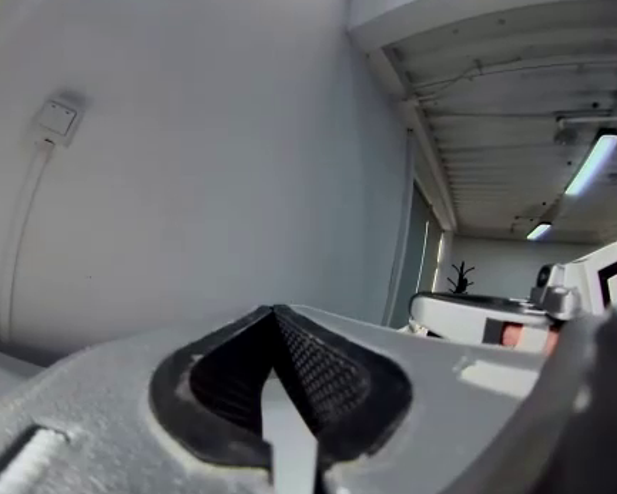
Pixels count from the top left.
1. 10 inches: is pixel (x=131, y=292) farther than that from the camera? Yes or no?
Yes.
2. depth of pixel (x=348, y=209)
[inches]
40.7
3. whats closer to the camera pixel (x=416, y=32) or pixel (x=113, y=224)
pixel (x=113, y=224)
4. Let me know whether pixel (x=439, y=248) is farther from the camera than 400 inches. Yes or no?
No.
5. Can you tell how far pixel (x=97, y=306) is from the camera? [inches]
13.5
